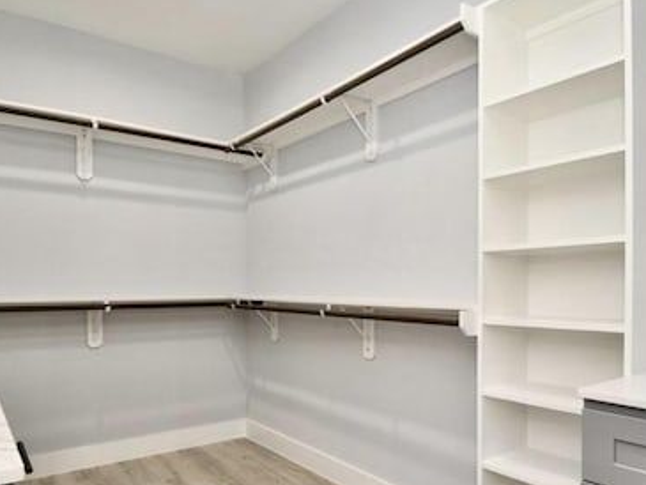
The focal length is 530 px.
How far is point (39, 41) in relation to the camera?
3.11 m

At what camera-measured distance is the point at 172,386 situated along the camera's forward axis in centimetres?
337

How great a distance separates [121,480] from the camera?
2840 mm

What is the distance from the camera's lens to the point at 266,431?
3.41m

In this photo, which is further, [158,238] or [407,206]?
[158,238]

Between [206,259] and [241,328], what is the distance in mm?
549

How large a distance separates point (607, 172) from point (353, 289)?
1.40 m

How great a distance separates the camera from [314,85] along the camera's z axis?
10.2 feet

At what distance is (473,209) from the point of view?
216 centimetres

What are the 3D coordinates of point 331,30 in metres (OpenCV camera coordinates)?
(0.05, -1.16, 3.00)

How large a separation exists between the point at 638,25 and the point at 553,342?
101 cm

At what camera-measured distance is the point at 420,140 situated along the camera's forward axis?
2.43 m

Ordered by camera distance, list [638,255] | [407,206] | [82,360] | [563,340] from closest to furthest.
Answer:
[638,255] < [563,340] < [407,206] < [82,360]

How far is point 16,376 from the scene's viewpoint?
2901 millimetres

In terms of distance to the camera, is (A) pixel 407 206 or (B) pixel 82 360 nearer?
(A) pixel 407 206

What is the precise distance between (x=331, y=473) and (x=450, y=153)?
181 cm

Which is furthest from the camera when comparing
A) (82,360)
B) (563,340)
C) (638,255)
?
(82,360)

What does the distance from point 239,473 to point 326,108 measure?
2.07 metres

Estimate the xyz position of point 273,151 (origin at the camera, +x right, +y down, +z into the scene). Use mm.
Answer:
(-318, -581, 3466)

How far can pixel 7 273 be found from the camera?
2925 millimetres

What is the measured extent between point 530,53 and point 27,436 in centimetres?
314

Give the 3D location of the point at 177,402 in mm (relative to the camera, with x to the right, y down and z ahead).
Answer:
(-946, 1050, 3383)

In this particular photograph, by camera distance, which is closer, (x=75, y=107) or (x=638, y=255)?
(x=638, y=255)
